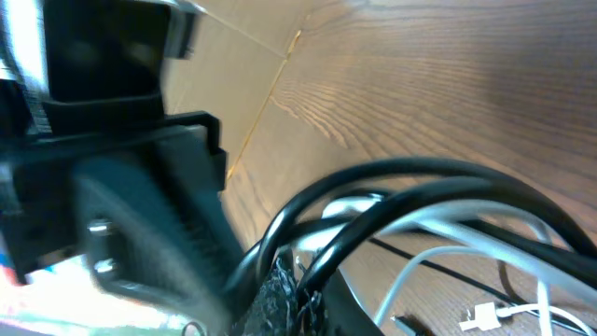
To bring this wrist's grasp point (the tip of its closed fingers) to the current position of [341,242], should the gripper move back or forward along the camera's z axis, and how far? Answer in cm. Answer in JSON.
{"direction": "back", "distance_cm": 1.8}

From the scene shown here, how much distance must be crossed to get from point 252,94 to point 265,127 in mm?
138

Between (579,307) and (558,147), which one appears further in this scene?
(558,147)

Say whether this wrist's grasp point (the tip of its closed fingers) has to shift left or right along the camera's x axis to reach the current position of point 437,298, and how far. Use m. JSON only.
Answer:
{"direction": "right", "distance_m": 0.113}

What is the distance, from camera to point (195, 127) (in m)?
0.158

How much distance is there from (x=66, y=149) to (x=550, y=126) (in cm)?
28.6

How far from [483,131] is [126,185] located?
270 mm

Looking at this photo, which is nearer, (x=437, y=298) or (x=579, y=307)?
(x=579, y=307)

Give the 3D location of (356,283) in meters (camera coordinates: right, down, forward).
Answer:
(0.065, 0.124, 0.320)

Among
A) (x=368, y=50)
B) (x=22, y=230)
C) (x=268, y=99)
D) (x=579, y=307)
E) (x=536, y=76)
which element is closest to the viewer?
(x=22, y=230)

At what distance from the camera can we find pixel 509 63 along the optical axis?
0.259 meters

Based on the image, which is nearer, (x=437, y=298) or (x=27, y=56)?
(x=27, y=56)

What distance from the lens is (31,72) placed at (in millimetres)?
99

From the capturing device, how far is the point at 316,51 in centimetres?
68.8

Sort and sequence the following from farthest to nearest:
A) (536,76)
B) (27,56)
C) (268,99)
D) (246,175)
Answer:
(268,99) → (246,175) → (536,76) → (27,56)

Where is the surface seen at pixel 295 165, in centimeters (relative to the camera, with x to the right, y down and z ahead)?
(-0.1, -0.2, 56.2)

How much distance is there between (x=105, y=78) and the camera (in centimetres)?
11.0

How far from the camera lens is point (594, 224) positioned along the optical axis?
0.575 ft

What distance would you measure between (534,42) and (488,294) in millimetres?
205

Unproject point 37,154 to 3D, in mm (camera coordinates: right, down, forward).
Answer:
(-90, -4, 105)

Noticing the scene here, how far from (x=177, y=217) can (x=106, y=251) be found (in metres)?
0.037

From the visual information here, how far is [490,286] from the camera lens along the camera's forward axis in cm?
21.0

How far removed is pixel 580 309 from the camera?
0.550 feet

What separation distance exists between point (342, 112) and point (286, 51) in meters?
0.471

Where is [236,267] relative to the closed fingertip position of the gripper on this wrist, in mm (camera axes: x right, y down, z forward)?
(-20, 0, 9)

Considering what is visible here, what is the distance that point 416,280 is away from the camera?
10.26 inches

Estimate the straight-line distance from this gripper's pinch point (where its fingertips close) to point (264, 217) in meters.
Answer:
0.509
